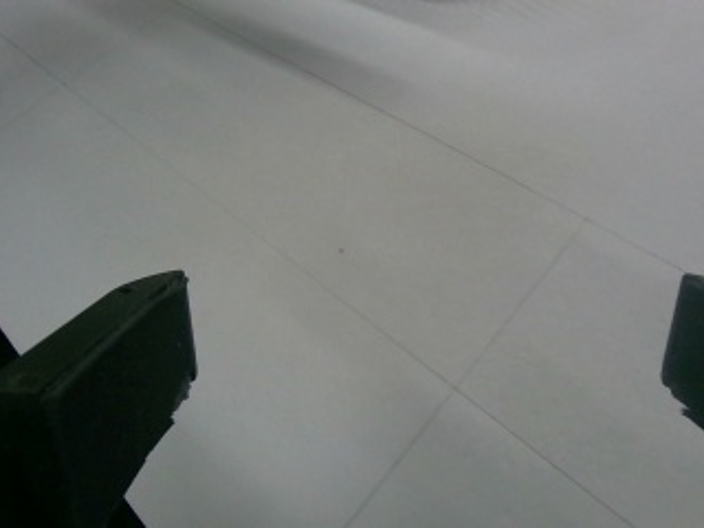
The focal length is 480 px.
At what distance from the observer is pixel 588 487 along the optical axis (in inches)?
6.08

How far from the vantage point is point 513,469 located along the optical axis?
6.36 inches

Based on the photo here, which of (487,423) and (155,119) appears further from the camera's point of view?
(155,119)

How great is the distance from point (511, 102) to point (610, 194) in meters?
0.070

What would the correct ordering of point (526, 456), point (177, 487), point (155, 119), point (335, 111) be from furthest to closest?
point (155, 119) → point (335, 111) → point (177, 487) → point (526, 456)

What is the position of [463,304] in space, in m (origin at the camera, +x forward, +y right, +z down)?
(0.193, 0.045, 0.017)

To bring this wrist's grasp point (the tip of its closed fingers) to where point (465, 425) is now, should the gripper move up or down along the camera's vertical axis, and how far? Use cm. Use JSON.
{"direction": "down", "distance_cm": 5.2}

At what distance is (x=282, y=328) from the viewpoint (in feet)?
0.669

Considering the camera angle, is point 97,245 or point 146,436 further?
point 97,245

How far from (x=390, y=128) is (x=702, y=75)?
0.155 meters

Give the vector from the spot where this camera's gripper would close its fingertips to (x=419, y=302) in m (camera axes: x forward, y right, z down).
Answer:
(0.085, 0.012, 0.010)

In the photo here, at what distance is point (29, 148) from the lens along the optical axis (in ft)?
0.952

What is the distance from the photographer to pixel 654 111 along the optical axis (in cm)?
21.8

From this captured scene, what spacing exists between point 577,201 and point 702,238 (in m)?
0.051

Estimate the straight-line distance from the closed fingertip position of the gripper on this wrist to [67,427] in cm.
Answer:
7.3

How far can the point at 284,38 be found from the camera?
0.294m

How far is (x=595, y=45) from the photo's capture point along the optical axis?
245mm

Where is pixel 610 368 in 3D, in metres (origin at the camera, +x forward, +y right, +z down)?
(0.169, 0.095, 0.038)

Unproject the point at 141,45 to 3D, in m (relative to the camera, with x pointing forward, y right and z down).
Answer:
(0.319, -0.136, -0.143)

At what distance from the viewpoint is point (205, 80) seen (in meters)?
0.290

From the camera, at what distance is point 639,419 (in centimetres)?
16.0

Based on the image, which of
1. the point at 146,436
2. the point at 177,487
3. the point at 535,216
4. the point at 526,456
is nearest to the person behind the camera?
the point at 146,436

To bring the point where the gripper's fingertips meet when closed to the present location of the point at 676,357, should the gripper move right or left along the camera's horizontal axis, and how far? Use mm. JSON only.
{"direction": "right", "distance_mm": 45}

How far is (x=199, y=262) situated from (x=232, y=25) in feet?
0.572

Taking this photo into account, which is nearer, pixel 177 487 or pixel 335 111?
pixel 177 487

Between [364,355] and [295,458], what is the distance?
4.6 centimetres

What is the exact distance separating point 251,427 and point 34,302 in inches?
5.14
